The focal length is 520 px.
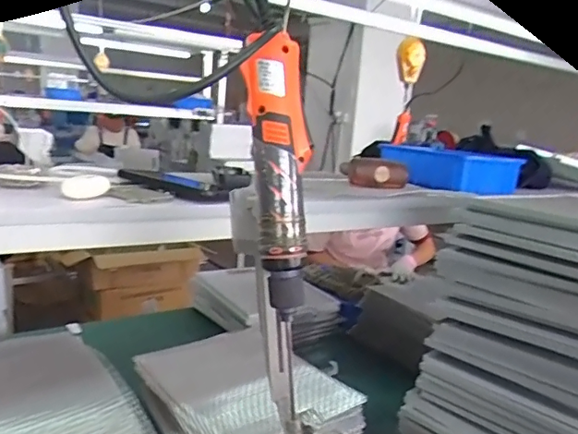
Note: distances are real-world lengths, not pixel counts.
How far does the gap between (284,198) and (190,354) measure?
82.1 centimetres

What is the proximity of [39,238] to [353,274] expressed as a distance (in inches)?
42.58

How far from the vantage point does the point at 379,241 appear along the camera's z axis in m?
2.033

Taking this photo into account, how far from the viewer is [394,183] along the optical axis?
0.922 m

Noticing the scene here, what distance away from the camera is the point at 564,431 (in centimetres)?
63.3

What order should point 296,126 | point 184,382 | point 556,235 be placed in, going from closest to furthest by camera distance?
point 296,126, point 556,235, point 184,382

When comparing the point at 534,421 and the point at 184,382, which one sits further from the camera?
the point at 184,382

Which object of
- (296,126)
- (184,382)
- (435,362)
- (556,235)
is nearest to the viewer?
(296,126)

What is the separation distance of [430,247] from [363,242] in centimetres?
26.4

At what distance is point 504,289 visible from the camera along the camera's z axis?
2.219ft

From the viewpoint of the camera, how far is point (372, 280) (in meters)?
1.531

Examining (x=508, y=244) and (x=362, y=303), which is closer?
(x=508, y=244)

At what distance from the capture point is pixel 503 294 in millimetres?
679

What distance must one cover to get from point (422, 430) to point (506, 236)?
327 millimetres

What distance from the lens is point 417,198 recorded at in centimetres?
88.8

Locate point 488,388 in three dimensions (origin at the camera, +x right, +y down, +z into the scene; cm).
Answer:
(26.9, 23.0, 70.6)

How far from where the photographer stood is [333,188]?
0.989m

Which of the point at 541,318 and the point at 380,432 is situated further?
the point at 380,432

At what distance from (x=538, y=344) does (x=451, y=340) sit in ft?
0.406

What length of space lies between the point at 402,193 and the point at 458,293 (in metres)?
0.223

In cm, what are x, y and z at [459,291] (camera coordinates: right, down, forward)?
(23.8, 10.4, 73.4)

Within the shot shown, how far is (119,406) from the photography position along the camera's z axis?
2.247 feet

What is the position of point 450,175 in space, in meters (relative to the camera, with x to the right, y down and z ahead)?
(0.295, -0.075, 0.961)
